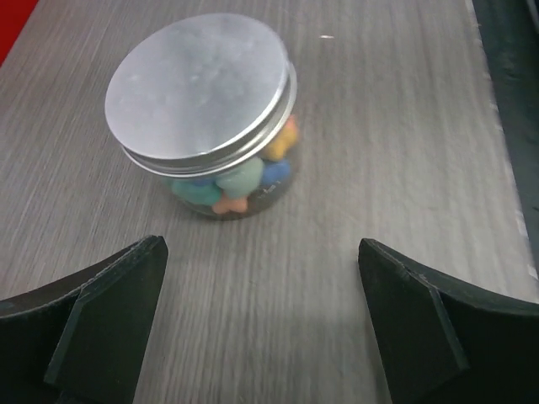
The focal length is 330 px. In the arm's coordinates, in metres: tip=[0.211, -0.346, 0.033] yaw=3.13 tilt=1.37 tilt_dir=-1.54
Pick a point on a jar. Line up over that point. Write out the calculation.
Jar: at (200, 97)
Spot straight below the gripper: (271, 258)
Error right in the picture ≈ -0.015 m
Error up in the picture ≈ 0.046 m
Picture right, in the arm's axes = (cos(yaw), sin(yaw)) = (cos(3.13), sin(3.13)) = (-1.000, 0.012)
Picture up, in the arm's axes = (-sin(yaw), cos(yaw)) = (-0.012, -1.000)
Move = error right × picture right + error up × picture up = -0.015 × (-1.000, 0.012) + 0.046 × (-0.012, -1.000) = (0.014, -0.046) m
New position = tip + move = (0.211, -0.346) + (0.014, -0.046) = (0.225, -0.392) m
Length of the move = √(0.014² + (-0.046)²) = 0.048 m
Lined up before moving (within 0.02 m)? 0.048 ≥ 0.02, so no
